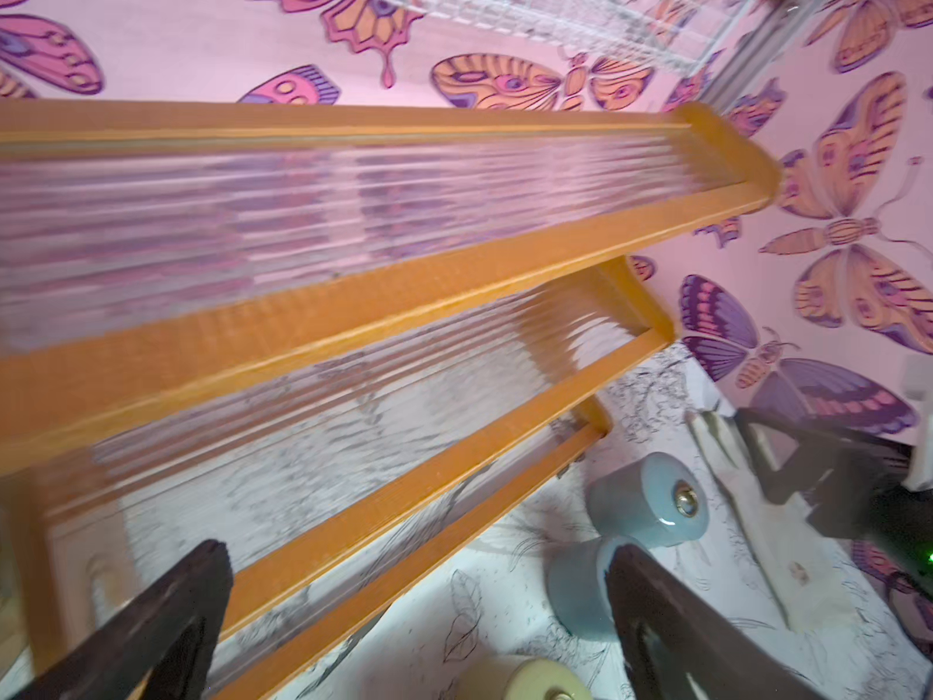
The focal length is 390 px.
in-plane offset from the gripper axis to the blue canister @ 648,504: 21.7 centimetres right, 21.0 centimetres down
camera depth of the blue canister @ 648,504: 37.4 centimetres
